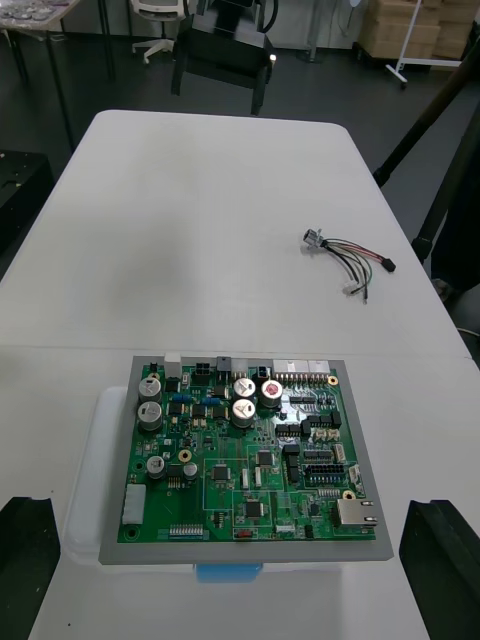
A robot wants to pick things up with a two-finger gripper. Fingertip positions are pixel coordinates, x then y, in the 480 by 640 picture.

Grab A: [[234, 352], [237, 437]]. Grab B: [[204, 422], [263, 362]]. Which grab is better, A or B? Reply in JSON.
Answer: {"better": "A", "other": "slips"}

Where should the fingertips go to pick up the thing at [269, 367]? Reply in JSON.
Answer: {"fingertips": [[251, 439], [252, 350]]}

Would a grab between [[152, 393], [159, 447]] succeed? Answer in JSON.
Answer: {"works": false, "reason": "blocked"}

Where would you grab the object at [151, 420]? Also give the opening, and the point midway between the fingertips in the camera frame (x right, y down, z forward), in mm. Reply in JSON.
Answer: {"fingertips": [[128, 425], [173, 414]], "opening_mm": 36, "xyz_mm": [-65, 77, 306]}

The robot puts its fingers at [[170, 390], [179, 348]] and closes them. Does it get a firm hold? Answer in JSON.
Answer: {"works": true}

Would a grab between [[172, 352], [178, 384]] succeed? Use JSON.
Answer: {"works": true}

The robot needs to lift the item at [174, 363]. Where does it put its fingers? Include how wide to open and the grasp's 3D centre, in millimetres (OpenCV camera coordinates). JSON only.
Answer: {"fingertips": [[158, 367], [189, 371]], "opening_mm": 26, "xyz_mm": [-52, 41, 338]}

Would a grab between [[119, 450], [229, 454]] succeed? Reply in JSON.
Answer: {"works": false, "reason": "slips"}

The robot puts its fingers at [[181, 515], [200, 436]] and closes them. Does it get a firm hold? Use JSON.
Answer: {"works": true}

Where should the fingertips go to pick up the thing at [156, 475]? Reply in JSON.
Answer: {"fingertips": [[115, 469], [229, 472]]}

